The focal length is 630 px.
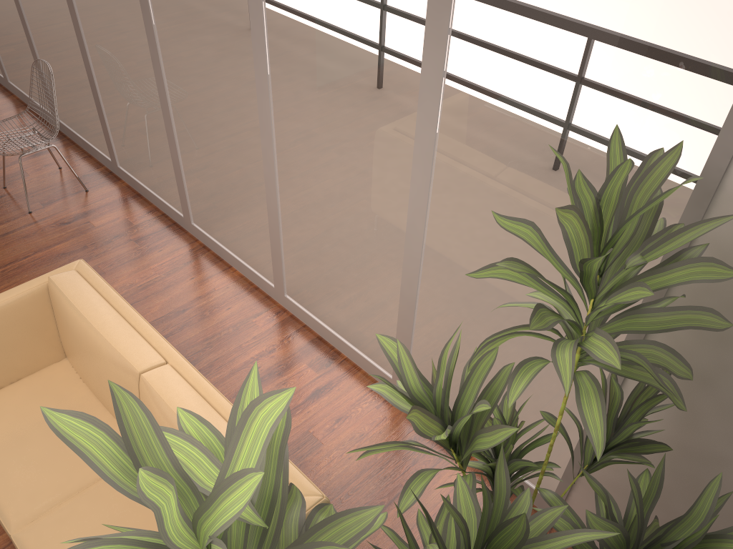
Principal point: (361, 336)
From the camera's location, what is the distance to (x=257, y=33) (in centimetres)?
283

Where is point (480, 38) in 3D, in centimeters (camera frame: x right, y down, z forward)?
(38, -95, 202)

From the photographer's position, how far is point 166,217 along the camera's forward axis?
464 cm

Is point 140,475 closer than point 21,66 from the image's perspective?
Yes

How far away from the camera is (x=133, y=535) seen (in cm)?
112

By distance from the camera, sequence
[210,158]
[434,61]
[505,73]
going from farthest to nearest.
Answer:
[210,158] → [434,61] → [505,73]

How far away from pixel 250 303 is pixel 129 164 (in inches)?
65.0

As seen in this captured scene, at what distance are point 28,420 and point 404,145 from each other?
202cm

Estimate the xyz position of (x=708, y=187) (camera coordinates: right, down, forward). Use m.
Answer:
(0.94, -0.40, 1.72)

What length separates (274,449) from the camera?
1.08 meters

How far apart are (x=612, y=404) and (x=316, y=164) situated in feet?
5.91

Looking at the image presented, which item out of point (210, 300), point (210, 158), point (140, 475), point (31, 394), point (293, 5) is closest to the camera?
point (140, 475)

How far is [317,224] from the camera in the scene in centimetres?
324

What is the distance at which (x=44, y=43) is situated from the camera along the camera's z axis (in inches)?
189

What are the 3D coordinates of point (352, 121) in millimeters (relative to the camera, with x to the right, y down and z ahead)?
(-39, -903, 2655)

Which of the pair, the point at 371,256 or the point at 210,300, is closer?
the point at 371,256

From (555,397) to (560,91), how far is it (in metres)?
1.20

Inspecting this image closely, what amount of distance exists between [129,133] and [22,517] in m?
2.90

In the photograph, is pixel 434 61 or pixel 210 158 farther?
pixel 210 158

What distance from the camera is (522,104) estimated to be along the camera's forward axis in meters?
2.02

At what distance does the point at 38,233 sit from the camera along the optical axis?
4463 mm

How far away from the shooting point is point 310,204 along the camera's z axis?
3.20 meters

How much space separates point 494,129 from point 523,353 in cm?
91
